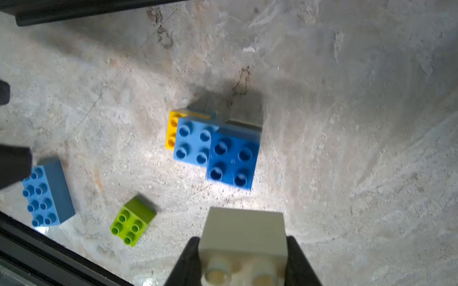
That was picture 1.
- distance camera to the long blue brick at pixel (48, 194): 24.6 centimeters
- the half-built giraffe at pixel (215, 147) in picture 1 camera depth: 15.3 centimeters
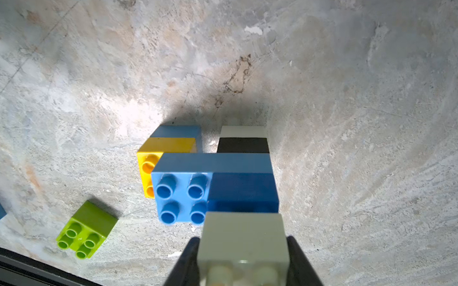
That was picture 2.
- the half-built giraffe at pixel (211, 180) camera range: 10.6 centimeters
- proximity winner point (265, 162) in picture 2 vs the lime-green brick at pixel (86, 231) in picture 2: Point (265, 162) in picture 2
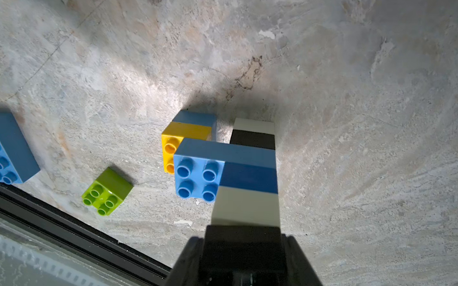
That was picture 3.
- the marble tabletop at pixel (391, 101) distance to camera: 16.4 centimeters
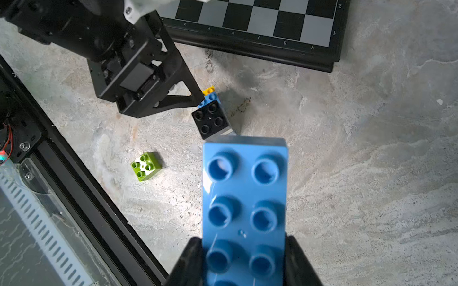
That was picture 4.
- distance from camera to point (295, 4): 29.7 centimeters
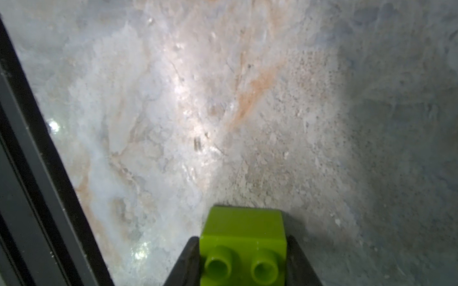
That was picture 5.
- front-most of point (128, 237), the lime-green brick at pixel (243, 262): The lime-green brick at pixel (243, 262)
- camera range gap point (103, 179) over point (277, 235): 2.9 centimeters
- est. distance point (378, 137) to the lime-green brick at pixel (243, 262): 6.8 centimeters
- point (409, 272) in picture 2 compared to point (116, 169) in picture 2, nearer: Point (116, 169) in picture 2
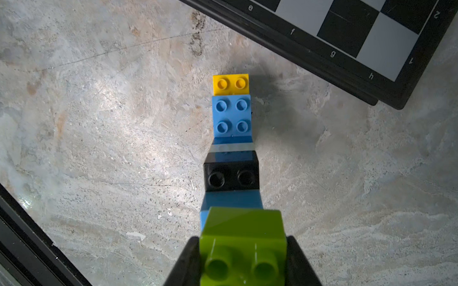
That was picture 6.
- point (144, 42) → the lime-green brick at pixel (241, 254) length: 20.7 centimeters
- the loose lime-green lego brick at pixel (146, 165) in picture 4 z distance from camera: 34.9 centimeters
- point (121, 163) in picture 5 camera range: 10.5 centimeters
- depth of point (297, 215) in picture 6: 26.7 centimeters
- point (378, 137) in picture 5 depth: 8.3 centimeters
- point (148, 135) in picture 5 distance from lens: 9.9 centimeters
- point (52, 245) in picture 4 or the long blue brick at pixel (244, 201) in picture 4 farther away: Point (52, 245) in picture 4
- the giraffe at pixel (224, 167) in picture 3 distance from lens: 11.8 centimeters
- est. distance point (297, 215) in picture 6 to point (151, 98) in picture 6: 21.1 centimeters
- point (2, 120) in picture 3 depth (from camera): 20.3 centimeters
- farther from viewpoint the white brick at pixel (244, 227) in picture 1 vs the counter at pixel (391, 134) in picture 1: The counter
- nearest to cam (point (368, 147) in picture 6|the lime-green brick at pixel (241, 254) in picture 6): The lime-green brick at pixel (241, 254) in picture 6
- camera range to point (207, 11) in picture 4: 32.0 centimeters
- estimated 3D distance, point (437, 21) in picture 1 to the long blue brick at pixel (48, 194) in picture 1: 41.0 centimeters
